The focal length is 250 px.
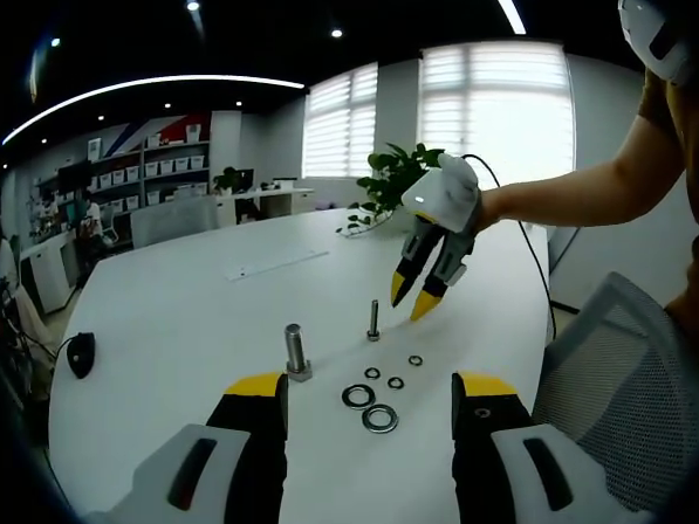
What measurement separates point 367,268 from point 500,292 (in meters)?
0.322

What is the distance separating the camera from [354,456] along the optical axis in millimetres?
166

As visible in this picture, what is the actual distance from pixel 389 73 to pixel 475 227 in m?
3.310

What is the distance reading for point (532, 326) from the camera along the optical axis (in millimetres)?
344

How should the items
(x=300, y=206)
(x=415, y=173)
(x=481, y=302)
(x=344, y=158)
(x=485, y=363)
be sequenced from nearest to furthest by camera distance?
(x=485, y=363) → (x=481, y=302) → (x=415, y=173) → (x=300, y=206) → (x=344, y=158)

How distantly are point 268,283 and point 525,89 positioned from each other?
2706 mm

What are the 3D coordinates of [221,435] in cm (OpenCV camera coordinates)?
(-3.8, 5.0, 5.2)

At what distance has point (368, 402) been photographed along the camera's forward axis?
227mm

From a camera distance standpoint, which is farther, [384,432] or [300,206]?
[300,206]

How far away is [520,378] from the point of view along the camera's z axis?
237mm

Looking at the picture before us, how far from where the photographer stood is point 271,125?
15.456ft

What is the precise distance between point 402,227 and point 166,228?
1013 mm

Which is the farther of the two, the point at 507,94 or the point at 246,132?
the point at 246,132

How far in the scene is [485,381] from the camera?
86 mm

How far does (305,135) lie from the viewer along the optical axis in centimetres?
401.5

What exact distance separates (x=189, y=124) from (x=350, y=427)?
18.092ft

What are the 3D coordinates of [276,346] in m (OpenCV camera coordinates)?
(-0.099, 0.114, 0.310)

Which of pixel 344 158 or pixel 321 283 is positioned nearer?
pixel 321 283

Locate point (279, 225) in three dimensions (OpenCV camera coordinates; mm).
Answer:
(-306, -161, 1041)

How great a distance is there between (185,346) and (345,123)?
3775 mm

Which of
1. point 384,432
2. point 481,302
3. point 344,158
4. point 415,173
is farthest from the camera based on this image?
point 344,158

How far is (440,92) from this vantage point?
2163mm

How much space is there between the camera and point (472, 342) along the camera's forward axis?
0.320m
